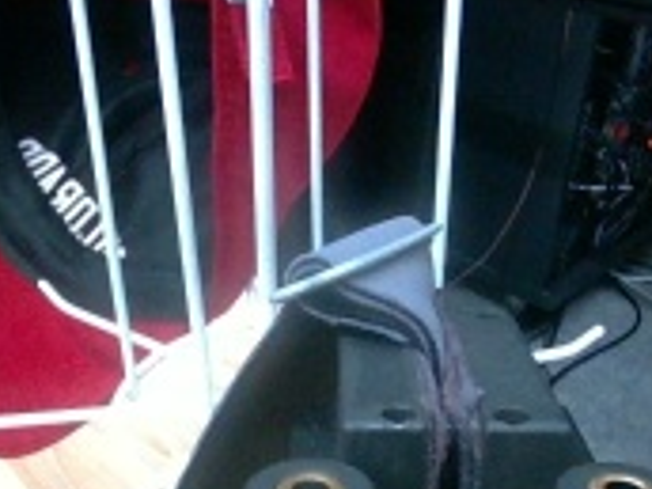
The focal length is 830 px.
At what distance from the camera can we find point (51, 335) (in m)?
0.366

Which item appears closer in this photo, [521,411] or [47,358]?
[521,411]

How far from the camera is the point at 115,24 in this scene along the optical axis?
382mm

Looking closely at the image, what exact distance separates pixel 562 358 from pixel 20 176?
5.046 feet

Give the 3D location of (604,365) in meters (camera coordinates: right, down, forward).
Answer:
(0.590, 0.258, 1.720)

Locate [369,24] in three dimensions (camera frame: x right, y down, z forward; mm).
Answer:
(16, -81, 315)

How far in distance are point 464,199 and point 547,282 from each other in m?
0.254

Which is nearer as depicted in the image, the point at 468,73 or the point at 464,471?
the point at 464,471

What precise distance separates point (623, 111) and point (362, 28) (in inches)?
65.84

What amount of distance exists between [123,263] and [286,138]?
0.104m

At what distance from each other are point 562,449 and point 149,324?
29.4 centimetres

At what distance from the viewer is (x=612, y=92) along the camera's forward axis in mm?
1769

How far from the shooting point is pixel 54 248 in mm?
366

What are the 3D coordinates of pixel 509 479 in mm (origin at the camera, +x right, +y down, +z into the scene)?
(18, 23, 78)

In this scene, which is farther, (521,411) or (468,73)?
(468,73)

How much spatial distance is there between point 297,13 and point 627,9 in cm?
89.6

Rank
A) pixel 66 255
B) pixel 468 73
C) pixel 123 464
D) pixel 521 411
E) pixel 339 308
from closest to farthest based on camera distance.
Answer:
1. pixel 521 411
2. pixel 339 308
3. pixel 66 255
4. pixel 123 464
5. pixel 468 73

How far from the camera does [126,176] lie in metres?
0.386

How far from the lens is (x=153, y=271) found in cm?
36.3

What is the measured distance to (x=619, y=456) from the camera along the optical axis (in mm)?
1463

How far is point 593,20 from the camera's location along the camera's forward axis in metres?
1.518

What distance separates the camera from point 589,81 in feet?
5.186

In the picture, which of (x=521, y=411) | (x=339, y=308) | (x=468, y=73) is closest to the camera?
(x=521, y=411)
